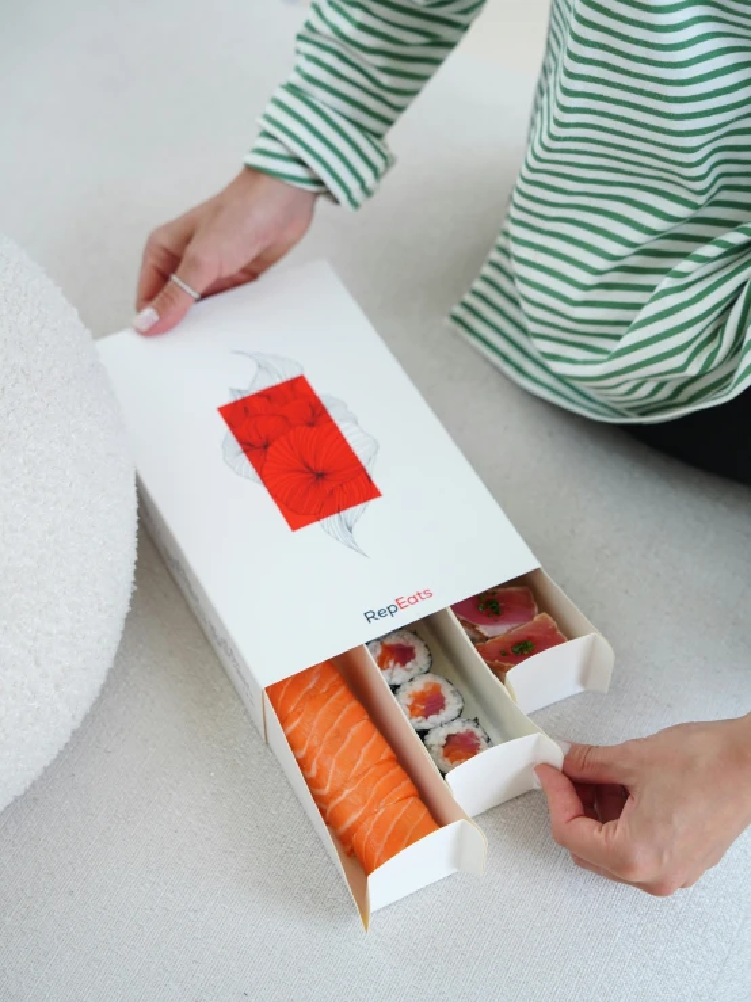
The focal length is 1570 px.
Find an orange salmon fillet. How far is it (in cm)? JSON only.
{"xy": [350, 768], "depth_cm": 68.7}
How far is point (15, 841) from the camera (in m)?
0.72
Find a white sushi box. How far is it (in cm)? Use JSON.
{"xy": [338, 540], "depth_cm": 73.2}
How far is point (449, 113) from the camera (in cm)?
101.7
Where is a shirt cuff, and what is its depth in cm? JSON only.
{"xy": [317, 148], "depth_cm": 83.2}
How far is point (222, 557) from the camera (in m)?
0.72
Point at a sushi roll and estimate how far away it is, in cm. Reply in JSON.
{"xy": [429, 701], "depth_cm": 72.0}
